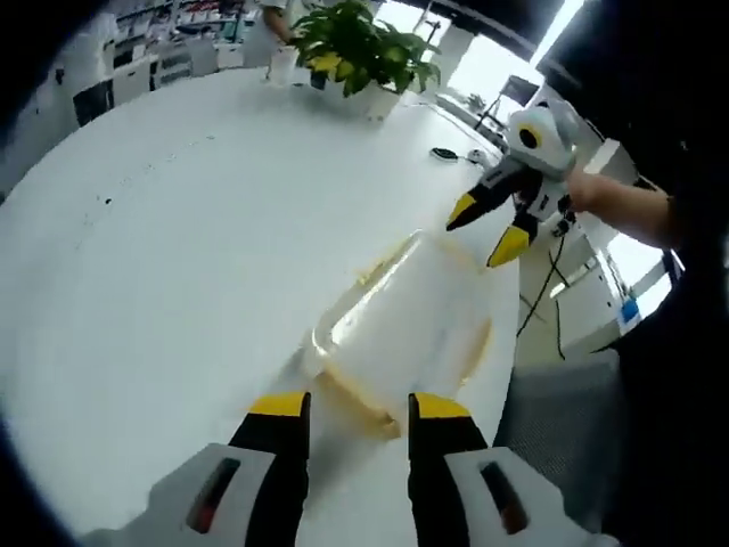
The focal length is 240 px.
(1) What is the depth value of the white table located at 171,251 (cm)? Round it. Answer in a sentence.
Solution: The distance from the camera to the white table located at 171,251 is 19 centimeters.
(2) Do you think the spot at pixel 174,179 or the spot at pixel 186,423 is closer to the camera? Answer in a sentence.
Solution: Checking the spot at pixel 174,179 against the spot at pixel 186,423, the one with less depth is the spot at pixel 186,423.
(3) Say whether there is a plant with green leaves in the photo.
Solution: Yes, there is a plant with green leaves near the far edge of the table.
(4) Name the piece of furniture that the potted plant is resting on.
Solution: A white table
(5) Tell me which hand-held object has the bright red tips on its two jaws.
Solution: The hand-held gripper's jaw tips are yellow, not red.
